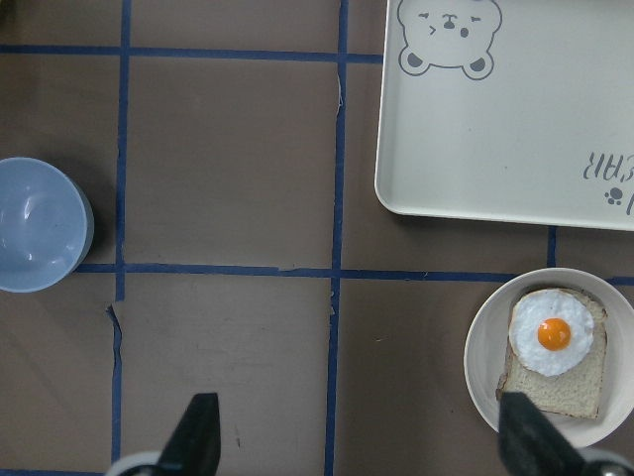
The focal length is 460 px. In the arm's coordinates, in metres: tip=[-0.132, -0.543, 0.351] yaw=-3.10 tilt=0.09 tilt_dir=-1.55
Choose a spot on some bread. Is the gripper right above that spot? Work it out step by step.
Bread: at (571, 394)
Where the gripper would land: (330, 285)
Gap right in the image ~ 0.259 m
Gap up in the image ~ -0.119 m
Image right, in the arm's axes = (cos(yaw), sin(yaw)) = (cos(-3.10), sin(-3.10)) = (-0.999, -0.042)
Image up, in the arm's axes = (-sin(yaw), cos(yaw)) = (0.042, -0.999)
Move = gap right * image right + gap up * image up = 0.259 * (-0.999, -0.042) + (-0.119) * (0.042, -0.999) = (-0.264, 0.108) m
New position = tip + move = (-0.132, -0.543) + (-0.264, 0.108) = (-0.396, -0.435) m
Length of the move = sqrt((-0.264)**2 + 0.108**2) = 0.285 m
Lined up (within 0.02 m)? 0.285 >= 0.02, so no
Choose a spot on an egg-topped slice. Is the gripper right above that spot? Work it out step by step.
Egg-topped slice: at (551, 327)
Where the gripper would land: (330, 285)
Gap right in the image ~ 0.230 m
Gap up in the image ~ -0.043 m
Image right, in the arm's axes = (cos(yaw), sin(yaw)) = (cos(-3.10), sin(-3.10)) = (-0.999, -0.042)
Image up, in the arm's axes = (-sin(yaw), cos(yaw)) = (0.042, -0.999)
Move = gap right * image right + gap up * image up = 0.230 * (-0.999, -0.042) + (-0.043) * (0.042, -0.999) = (-0.232, 0.033) m
New position = tip + move = (-0.132, -0.543) + (-0.232, 0.033) = (-0.364, -0.510) m
Length of the move = sqrt((-0.232)**2 + 0.033**2) = 0.234 m
Lined up (within 0.02 m)? 0.234 >= 0.02, so no
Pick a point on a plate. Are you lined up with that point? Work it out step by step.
Plate: at (485, 347)
Where the gripper would land: (330, 285)
Gap right in the image ~ 0.170 m
Gap up in the image ~ -0.069 m
Image right, in the arm's axes = (cos(yaw), sin(yaw)) = (cos(-3.10), sin(-3.10)) = (-0.999, -0.042)
Image up, in the arm's axes = (-sin(yaw), cos(yaw)) = (0.042, -0.999)
Move = gap right * image right + gap up * image up = 0.170 * (-0.999, -0.042) + (-0.069) * (0.042, -0.999) = (-0.173, 0.062) m
New position = tip + move = (-0.132, -0.543) + (-0.173, 0.062) = (-0.305, -0.481) m
Length of the move = sqrt((-0.173)**2 + 0.062**2) = 0.184 m
Lined up (within 0.02 m)? 0.184 >= 0.02, so no
